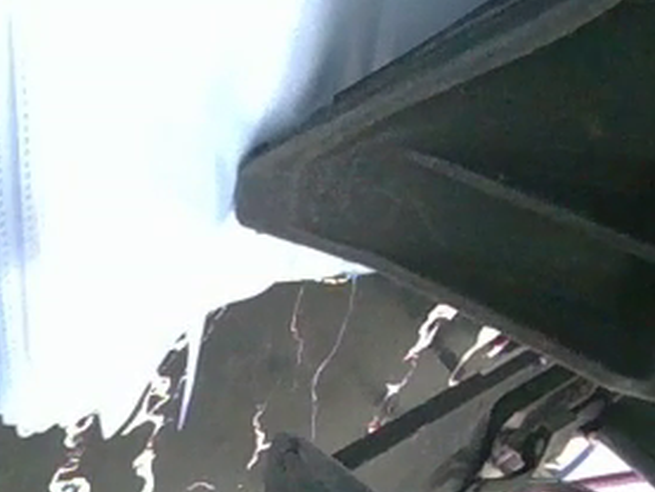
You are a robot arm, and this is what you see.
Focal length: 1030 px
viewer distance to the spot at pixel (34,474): 227 mm
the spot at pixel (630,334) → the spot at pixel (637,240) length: 16 mm
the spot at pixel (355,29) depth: 184 mm
